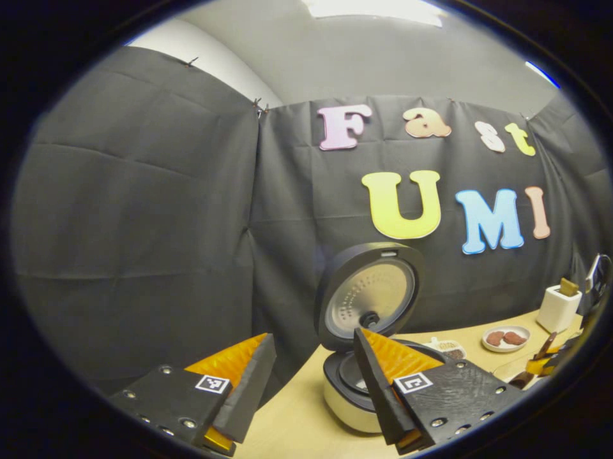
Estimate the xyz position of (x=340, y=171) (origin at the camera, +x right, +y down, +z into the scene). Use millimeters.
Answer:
(157, -306, 902)

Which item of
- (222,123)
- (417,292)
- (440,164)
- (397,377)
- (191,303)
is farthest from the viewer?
(222,123)

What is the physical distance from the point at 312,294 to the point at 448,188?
829 mm

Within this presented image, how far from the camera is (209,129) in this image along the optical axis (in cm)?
76.1

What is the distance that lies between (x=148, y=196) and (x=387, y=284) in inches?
29.07

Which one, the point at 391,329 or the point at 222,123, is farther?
the point at 222,123

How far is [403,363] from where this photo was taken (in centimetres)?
8.4

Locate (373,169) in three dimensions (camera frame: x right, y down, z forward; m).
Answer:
(0.304, -0.312, 0.861)

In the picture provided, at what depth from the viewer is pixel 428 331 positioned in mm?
679

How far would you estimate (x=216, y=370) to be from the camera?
0.083 meters

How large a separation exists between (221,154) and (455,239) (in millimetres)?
1145

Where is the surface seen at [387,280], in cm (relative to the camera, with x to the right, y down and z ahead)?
(15.7, 11.4, 36.4)

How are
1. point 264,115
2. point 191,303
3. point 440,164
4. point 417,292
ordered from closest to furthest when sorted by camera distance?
point 417,292 < point 191,303 < point 440,164 < point 264,115

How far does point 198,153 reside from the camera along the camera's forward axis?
28.20 inches

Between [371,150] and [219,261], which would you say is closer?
[219,261]

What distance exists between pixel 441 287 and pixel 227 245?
94.8 centimetres

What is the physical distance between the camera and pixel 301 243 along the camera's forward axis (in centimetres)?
89.3

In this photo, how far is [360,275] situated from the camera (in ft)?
1.117

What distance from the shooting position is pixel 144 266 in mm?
478

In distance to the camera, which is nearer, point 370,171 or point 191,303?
point 191,303

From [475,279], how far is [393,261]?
2.262 ft

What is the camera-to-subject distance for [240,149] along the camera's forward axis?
0.961 metres

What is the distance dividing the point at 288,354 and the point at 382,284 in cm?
82.6
